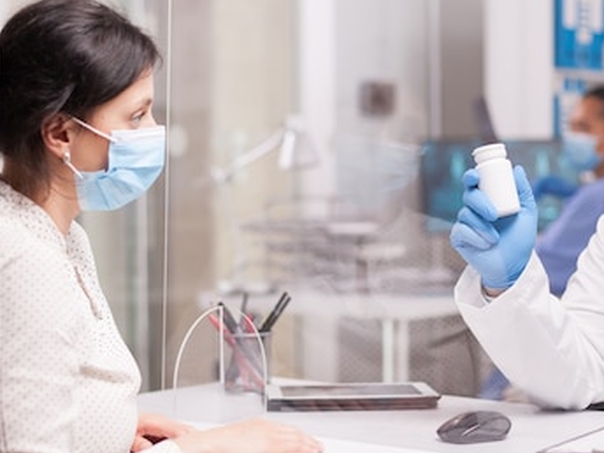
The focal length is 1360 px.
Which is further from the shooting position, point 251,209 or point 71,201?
point 251,209

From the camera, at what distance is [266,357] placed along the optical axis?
217cm

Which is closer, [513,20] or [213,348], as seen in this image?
[213,348]

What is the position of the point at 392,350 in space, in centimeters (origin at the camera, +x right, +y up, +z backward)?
(25, -35, -381)

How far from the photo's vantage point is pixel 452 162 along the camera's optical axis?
4659mm

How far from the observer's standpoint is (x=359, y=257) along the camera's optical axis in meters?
4.27

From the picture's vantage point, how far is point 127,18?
5.62 ft

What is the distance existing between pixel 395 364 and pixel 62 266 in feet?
7.52

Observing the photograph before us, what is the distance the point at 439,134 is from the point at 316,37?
41.5 inches

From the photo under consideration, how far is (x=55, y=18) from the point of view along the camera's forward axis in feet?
5.32

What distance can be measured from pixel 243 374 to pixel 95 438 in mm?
611

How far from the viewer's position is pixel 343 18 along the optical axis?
5115mm

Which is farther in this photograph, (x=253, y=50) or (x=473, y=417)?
(x=253, y=50)

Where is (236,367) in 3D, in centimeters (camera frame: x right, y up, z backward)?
(-11, -23, -218)

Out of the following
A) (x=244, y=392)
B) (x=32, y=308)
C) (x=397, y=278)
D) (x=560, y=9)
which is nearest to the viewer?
(x=32, y=308)

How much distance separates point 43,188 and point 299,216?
9.36 feet

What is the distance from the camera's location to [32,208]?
1628 mm

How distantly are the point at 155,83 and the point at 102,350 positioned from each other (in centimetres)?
38

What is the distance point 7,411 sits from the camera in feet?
4.75

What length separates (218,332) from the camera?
220 centimetres

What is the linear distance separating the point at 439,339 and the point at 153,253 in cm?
92

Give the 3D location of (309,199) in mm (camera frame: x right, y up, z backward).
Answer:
(27, 92, -4609)

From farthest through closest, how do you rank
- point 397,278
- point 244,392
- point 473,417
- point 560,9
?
point 560,9
point 397,278
point 244,392
point 473,417
